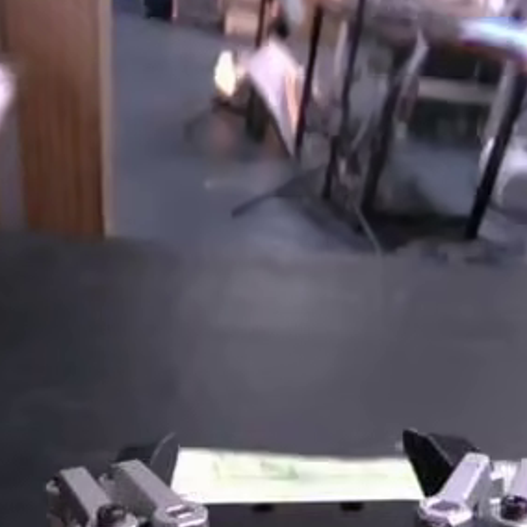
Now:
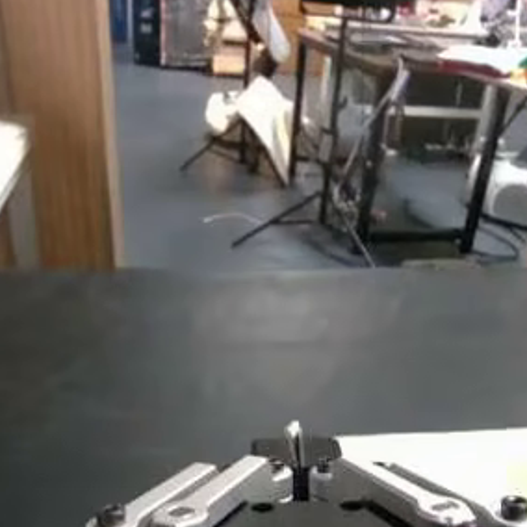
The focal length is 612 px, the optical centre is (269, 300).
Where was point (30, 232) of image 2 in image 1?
[15, 186]
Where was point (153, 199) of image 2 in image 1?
[153, 160]
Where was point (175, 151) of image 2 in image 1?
[178, 112]
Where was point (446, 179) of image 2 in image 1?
[456, 159]
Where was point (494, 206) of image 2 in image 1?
[503, 196]
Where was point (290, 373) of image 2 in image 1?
[282, 371]
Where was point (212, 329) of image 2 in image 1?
[198, 312]
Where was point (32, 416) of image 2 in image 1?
out of view
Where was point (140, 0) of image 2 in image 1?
out of view
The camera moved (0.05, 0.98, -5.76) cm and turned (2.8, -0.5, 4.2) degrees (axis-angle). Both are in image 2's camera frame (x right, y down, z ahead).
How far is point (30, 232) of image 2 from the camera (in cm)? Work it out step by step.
Match in image 1: (15, 186)
Lens distortion: small
Corrected for the turn = (15, 186) rotated by (-2.8, 0.5, -4.2) degrees = (17, 235)
Parallax in x = 17 - 30 = -13 px
Pixels from centre = 17 - 269 = -252 px
Depth = (focal length × move right - pixels from centre × move ahead) / parallax = (612 × 0.05 - (-252) × (-5.76)) / (-13) = (30.6 - 1451.52) / (-13) = -1420.92 / (-13) = 109.3 cm
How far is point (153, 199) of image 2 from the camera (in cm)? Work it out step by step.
Match in image 1: (153, 160)
Lens distortion: small
Corrected for the turn = (153, 160) rotated by (-2.8, 0.5, -4.2) degrees = (151, 200)
Parallax in x = 151 - 153 = -2 px, too small to triangulate
Depth by eye ≈ 294.9 cm
